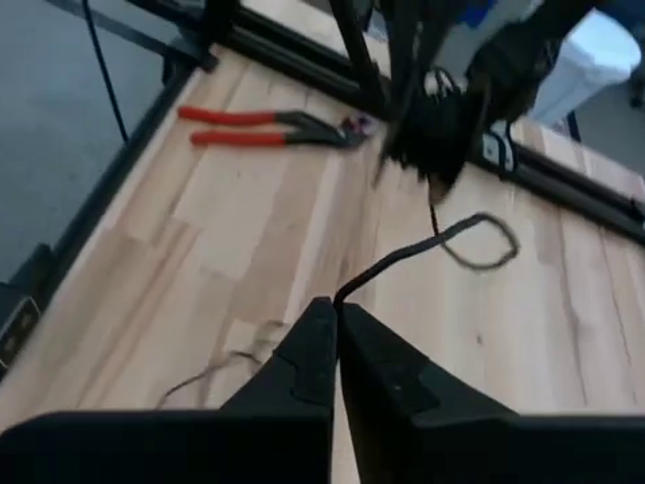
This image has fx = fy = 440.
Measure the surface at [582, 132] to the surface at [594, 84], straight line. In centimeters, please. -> 110.3 centimeters
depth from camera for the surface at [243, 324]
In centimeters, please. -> 38.1 centimeters
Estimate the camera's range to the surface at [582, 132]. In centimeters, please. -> 253.1 centimeters
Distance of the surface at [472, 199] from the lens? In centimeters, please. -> 59.4 centimeters
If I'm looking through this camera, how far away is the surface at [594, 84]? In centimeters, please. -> 156.0 centimeters
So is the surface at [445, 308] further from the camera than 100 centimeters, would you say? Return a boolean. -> false
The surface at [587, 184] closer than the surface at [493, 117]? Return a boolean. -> false
